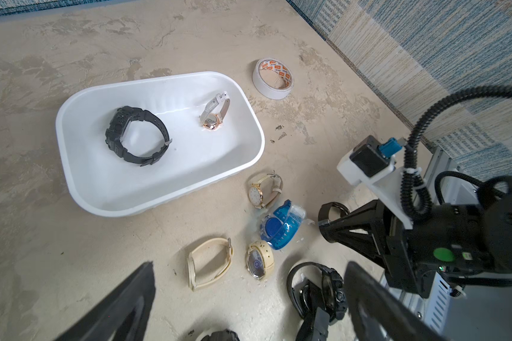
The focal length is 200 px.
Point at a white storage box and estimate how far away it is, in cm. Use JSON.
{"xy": [115, 188], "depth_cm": 27.0}
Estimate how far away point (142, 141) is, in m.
0.304
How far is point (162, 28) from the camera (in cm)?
41.3
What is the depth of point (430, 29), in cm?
45.7
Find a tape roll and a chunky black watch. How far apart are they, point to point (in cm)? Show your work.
Tape roll: pixel (267, 64), depth ≈ 44.5 cm
Chunky black watch: pixel (127, 113), depth ≈ 26.9 cm
Offset in the image plane ≈ 24.4 cm
Depth offset = 44.5 - 26.9 = 17.6 cm
Straight-line distance = sqrt(offset in the image plane^2 + depth offset^2) = sqrt(24.4^2 + 17.6^2) = 30.1 cm
